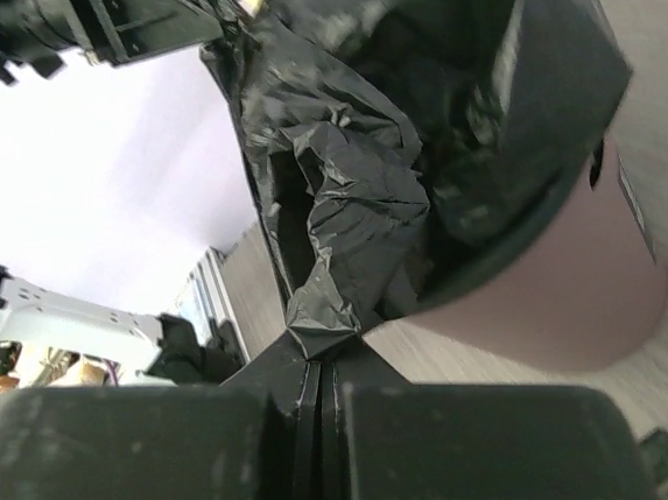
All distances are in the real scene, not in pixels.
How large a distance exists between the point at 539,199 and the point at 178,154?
730 mm

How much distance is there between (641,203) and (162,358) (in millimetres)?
571

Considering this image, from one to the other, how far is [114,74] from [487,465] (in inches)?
31.68

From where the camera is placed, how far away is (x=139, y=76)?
0.714 m

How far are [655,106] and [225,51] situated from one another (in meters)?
0.386

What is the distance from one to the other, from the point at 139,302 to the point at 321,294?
3.133ft

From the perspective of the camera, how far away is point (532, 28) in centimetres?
15.7

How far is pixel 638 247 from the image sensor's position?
0.280 meters

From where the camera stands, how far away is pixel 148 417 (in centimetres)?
3.3

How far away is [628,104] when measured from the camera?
0.438 metres

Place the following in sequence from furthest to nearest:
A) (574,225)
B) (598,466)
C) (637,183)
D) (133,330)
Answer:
1. (133,330)
2. (637,183)
3. (574,225)
4. (598,466)

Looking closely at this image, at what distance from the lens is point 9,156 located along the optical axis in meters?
0.704

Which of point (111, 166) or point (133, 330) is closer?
point (133, 330)

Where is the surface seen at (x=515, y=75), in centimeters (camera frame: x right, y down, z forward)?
(6.5, -6.2, 16.3)

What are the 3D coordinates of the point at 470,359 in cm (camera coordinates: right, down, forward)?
(13.5, 10.9, 45.2)

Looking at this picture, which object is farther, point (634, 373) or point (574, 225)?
point (634, 373)

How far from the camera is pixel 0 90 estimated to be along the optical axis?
0.653 meters

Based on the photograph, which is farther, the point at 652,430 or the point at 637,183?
the point at 637,183

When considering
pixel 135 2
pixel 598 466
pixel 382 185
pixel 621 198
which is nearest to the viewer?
pixel 598 466

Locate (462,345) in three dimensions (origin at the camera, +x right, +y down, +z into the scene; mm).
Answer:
(130, 97, 463)

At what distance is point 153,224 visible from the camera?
0.870m

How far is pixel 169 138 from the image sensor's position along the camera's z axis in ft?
2.586

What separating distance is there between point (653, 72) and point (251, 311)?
60.9 centimetres
